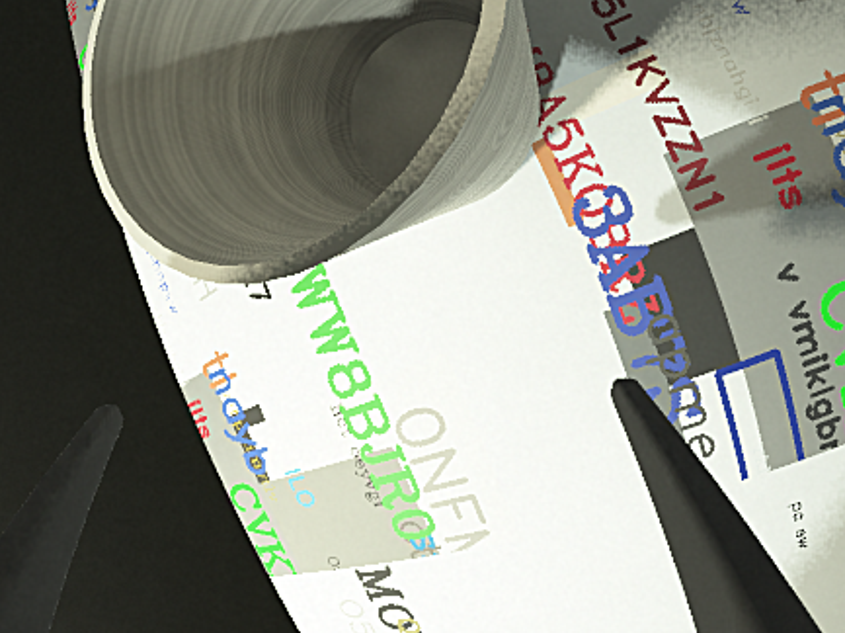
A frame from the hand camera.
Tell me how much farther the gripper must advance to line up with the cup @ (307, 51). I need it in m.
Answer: 0.081 metres
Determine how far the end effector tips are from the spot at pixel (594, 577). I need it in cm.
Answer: 11.4 centimetres
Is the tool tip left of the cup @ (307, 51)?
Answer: no
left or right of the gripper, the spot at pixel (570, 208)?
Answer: right
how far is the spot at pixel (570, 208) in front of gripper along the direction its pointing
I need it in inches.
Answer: 2.4 inches
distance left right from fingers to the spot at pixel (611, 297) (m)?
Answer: right: 0.068 metres
